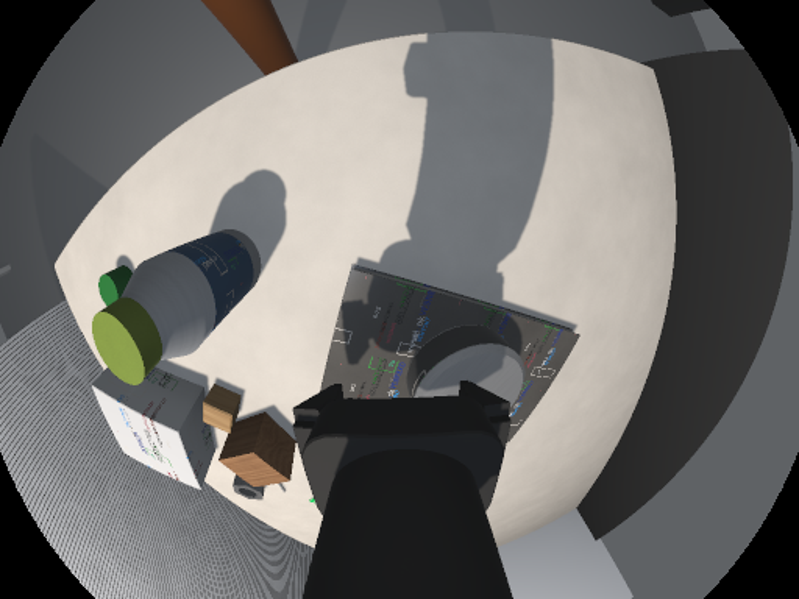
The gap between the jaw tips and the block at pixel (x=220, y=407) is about 6.0in.
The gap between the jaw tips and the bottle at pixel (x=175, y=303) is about 5.2in.
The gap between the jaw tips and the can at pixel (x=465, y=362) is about 1.7in.
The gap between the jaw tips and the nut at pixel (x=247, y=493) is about 11.4in.
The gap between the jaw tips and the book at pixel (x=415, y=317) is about 2.0in.
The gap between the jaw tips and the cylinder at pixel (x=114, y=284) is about 9.1in.
